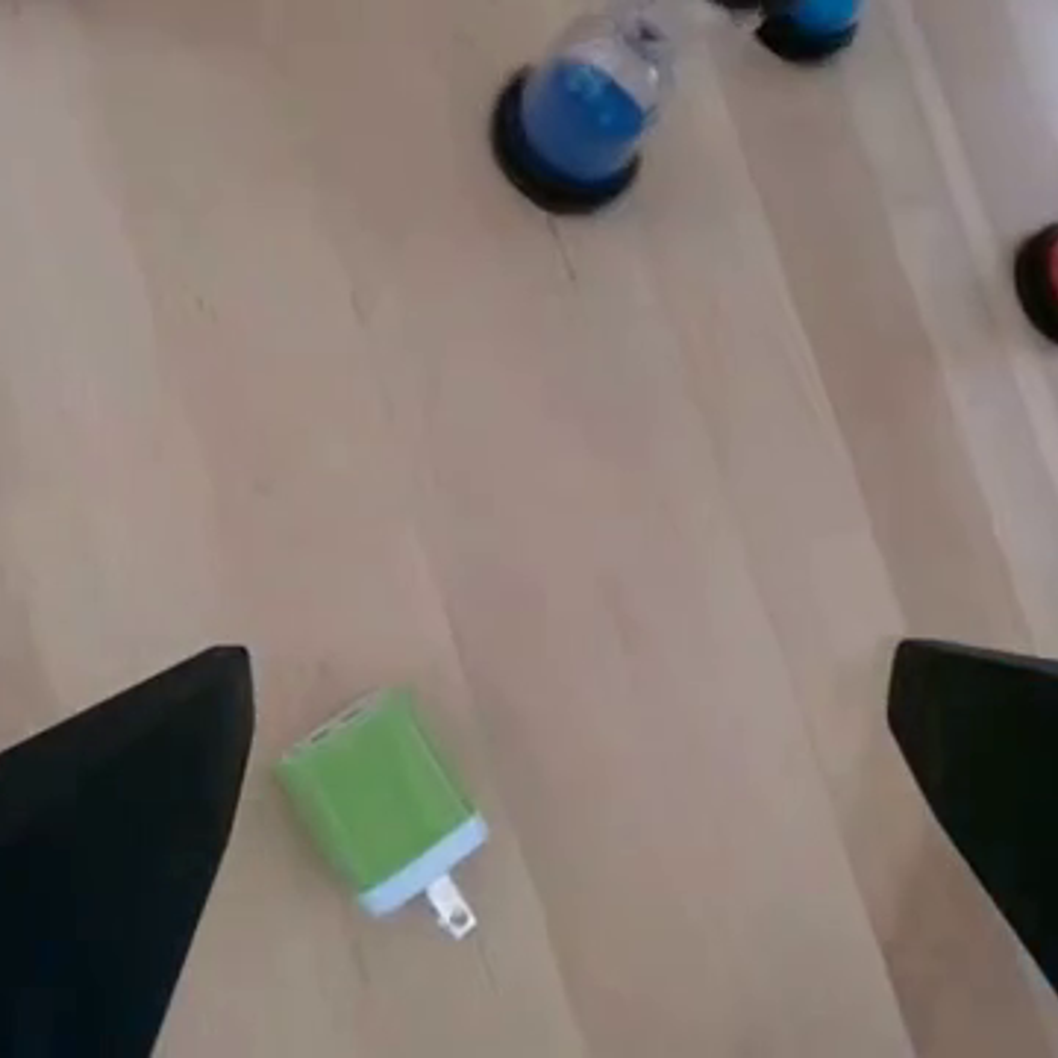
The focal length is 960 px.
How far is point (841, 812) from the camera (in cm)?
27.4
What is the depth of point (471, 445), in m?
0.25
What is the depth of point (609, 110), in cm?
24.9
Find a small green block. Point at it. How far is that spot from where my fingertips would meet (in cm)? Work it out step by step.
Where the fingertips would meet: pixel (588, 688), depth ≈ 10.9 cm
Small green block: pixel (374, 800), depth ≈ 20.1 cm
Forward = object depth − fingertip depth = 20.1 − 10.9 = 9.2 cm
Right of the fingertips ≈ -3.6 cm
Down from the fingertips ≈ 3.9 cm
Straight-line distance = √(forward² + right² + down²) = √(9.2² + (-3.6)² + 3.9²) = 10.6 cm
